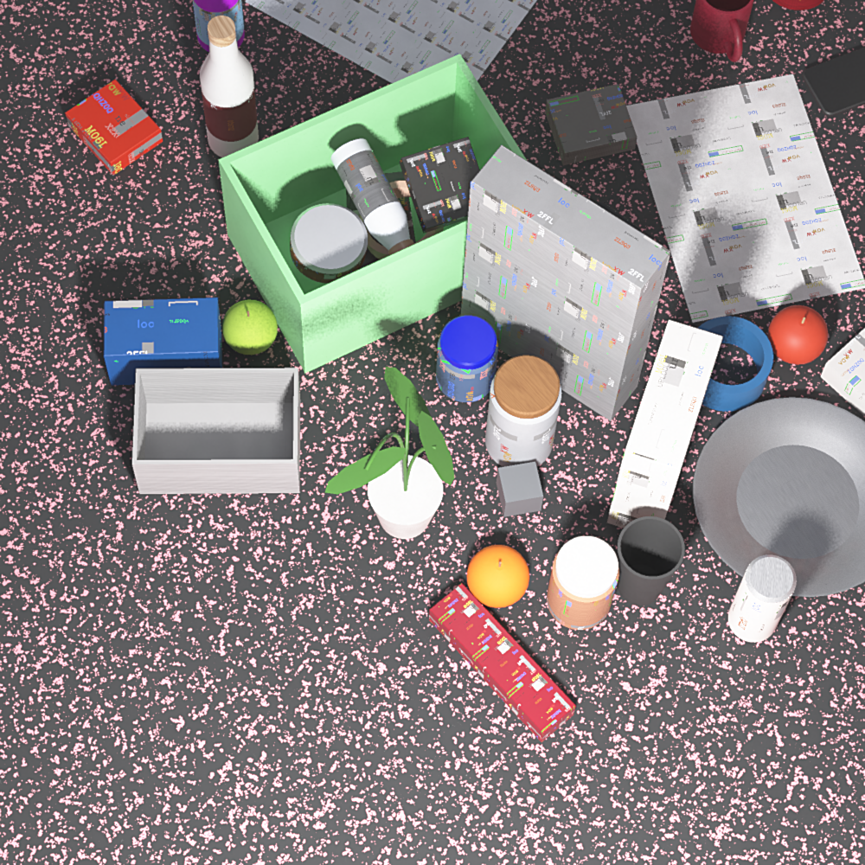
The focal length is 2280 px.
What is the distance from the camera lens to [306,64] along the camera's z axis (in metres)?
2.75

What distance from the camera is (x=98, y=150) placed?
266.7 centimetres

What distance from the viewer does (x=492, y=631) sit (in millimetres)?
2427

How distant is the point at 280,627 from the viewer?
2461 millimetres

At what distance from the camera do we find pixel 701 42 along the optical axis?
2.76 m

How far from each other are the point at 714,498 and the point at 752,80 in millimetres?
557

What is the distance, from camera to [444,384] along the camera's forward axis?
2550mm

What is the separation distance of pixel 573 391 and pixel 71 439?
0.56 meters

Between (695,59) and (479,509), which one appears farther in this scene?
(695,59)

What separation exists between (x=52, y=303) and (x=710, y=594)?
0.82m

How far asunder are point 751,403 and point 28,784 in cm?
90.1

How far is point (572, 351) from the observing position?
248.7 cm

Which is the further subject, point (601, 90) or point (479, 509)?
point (601, 90)

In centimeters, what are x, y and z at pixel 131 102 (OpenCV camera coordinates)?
(-35.4, -38.9, 268.9)

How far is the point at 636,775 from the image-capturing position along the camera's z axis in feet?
7.89

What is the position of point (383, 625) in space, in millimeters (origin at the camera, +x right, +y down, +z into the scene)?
(-53, 209, 2464)

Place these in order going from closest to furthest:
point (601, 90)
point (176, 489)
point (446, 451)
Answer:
1. point (446, 451)
2. point (176, 489)
3. point (601, 90)
